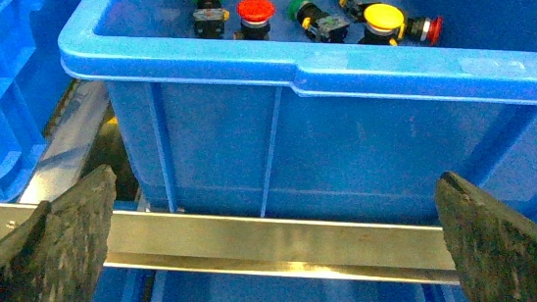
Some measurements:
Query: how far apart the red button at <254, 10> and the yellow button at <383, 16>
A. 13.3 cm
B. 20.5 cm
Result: A
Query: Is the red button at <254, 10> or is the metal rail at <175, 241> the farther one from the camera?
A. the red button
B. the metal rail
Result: A
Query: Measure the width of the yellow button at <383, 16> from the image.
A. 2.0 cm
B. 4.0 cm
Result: B
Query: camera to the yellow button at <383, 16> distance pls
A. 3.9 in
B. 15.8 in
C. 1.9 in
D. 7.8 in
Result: B
